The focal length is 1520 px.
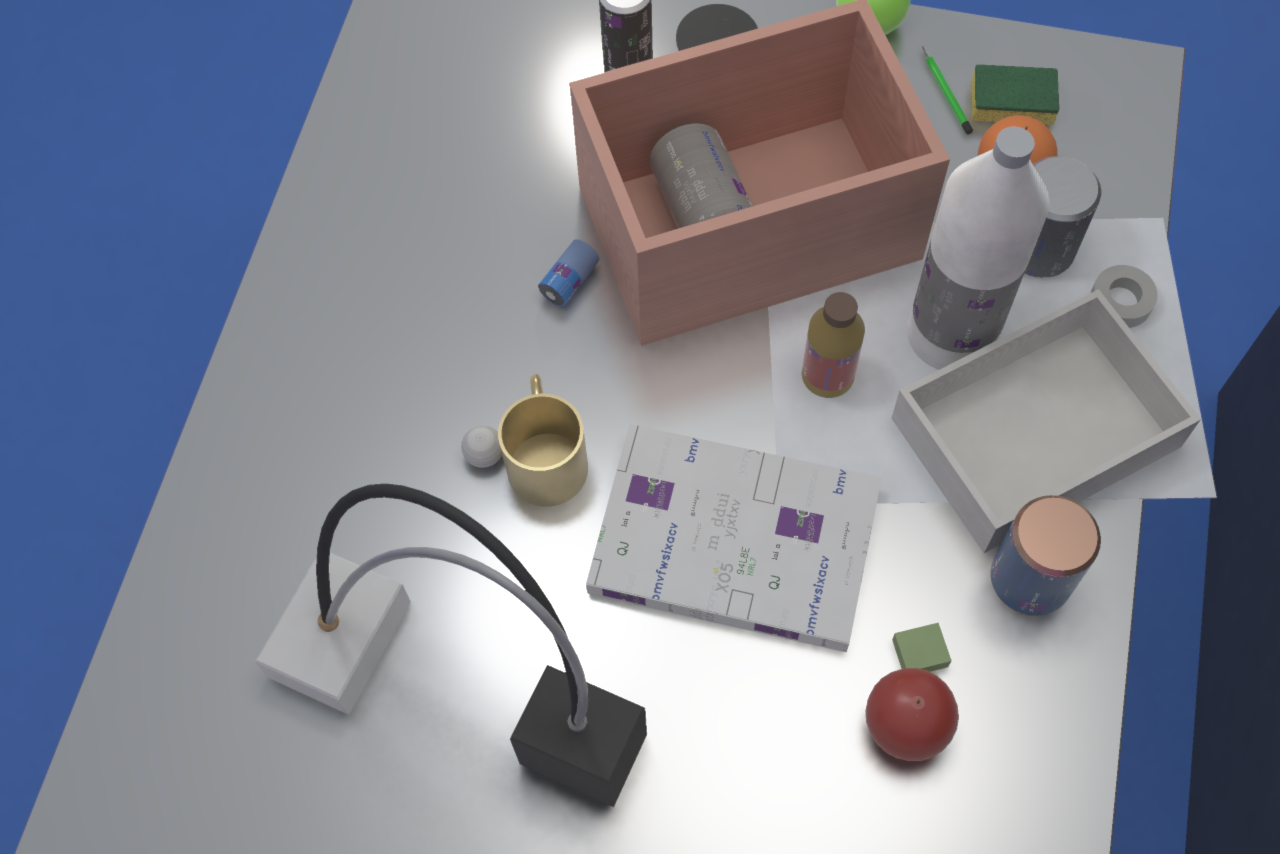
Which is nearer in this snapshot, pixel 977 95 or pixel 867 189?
pixel 867 189

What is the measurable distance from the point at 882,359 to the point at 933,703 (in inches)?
14.54

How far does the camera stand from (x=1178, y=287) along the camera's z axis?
235.6cm

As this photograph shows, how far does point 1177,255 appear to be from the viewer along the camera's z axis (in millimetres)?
2381

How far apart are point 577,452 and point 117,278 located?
4.340ft

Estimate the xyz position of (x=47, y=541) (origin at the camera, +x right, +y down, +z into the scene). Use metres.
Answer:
(-0.862, 0.167, 2.212)

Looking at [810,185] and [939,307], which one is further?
[810,185]

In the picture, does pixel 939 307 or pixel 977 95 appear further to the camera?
pixel 977 95

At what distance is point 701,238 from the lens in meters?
1.36

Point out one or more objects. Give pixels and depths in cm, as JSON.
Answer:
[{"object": "battery", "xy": [568, 272], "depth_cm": 149.8}]

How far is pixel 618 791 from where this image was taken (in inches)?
50.72

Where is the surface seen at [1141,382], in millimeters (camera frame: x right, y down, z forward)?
(474, -42, 1437)

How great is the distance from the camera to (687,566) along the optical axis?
4.491 ft

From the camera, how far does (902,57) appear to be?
1.65 m

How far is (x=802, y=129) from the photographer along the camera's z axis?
1602mm

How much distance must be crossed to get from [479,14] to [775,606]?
761mm

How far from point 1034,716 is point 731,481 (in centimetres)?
33.8

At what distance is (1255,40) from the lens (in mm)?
2562
